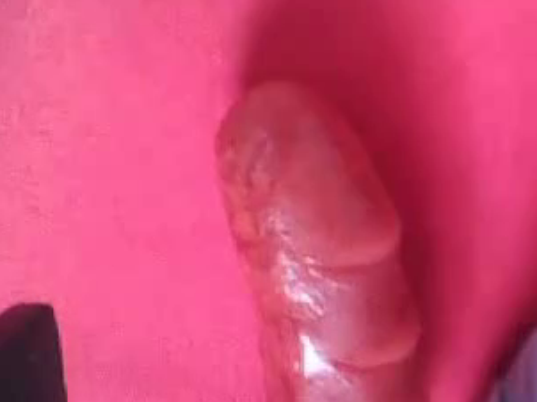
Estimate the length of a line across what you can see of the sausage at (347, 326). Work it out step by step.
Physical span ≈ 2.7 cm
Opposite edges: (261, 338), (420, 317)
Span in pixels = √((420 − 261)² + (338 − 317)²) = 160 px
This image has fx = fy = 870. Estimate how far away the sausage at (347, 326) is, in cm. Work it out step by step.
Distance from the camera = focal length × physical span / span in pixels = 870 × 2.7 / 160 = 14.7 cm
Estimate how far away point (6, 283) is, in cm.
17.0
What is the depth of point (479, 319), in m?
0.106
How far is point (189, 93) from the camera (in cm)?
15.5
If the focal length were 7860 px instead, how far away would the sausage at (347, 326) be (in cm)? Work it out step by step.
Distance from the camera = focal length × physical span / span in pixels = 7860 × 2.7 / 160 = 132.6 cm
